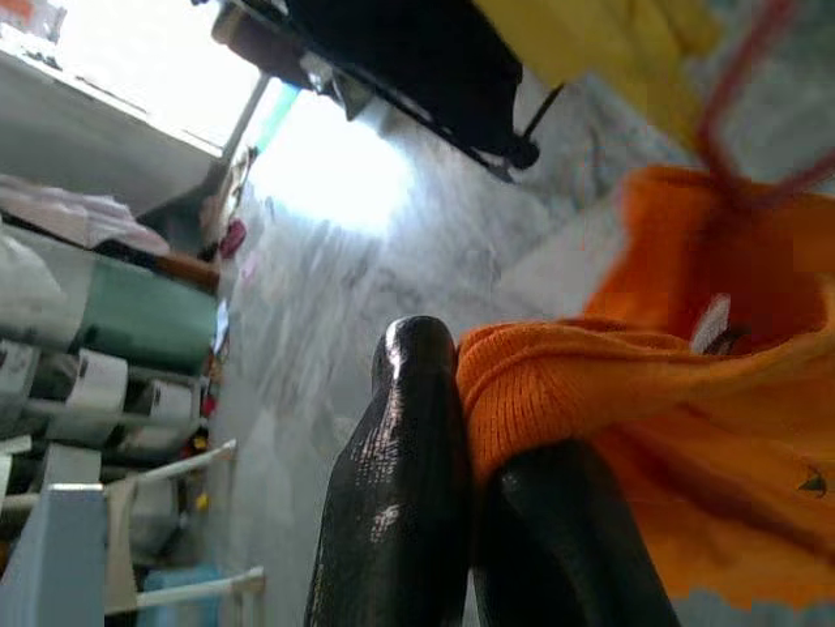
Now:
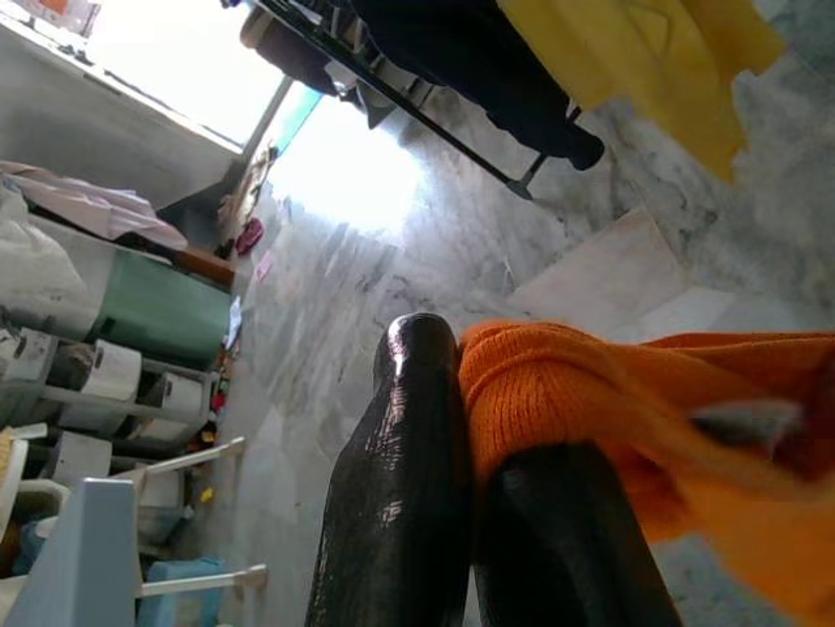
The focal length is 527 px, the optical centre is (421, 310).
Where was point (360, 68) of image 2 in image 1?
[336, 59]
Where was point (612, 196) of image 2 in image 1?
[595, 174]
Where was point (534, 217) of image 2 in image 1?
[516, 201]
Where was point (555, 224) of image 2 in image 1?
[538, 206]
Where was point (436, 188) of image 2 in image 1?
[417, 178]
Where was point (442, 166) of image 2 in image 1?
[422, 155]
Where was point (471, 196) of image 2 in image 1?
[453, 184]
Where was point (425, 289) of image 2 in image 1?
[411, 280]
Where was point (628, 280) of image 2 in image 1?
[614, 258]
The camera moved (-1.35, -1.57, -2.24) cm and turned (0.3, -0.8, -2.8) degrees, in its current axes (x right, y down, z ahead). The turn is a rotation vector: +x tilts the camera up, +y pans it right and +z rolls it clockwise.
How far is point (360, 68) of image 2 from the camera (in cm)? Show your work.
Same point in image 1: (336, 59)
Lens distortion: small
Without the rotation = (336, 59) rotated by (-0.3, 0.8, 2.8) degrees = (356, 59)
Disparity in y = 59 − 68 = -9 px, too small to triangulate
Estimated depth ≈ 107.5 cm
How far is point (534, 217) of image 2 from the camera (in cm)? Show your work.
Same point in image 1: (516, 201)
Lens distortion: small
Without the rotation = (516, 201) rotated by (-0.3, 0.8, 2.8) degrees = (529, 209)
Disparity in y = 209 − 217 = -8 px, too small to triangulate
Estimated depth ≈ 116.9 cm
